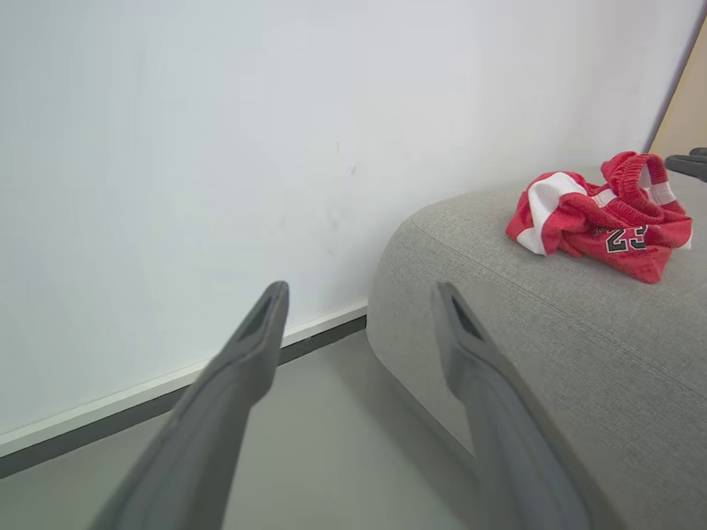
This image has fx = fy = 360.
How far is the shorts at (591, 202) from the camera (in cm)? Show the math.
Real span ≈ 16.4 cm
Edges: (527, 186), (691, 229)
Apparent span = √((691 − 527)² + (229 − 186)²) = 170 px
Distance from the camera = focal length × real span ÷ apparent span = 360 × 16.4 ÷ 170 = 34.7 cm
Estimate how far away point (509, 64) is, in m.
0.640
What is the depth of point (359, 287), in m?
0.685
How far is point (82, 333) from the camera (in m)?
0.423
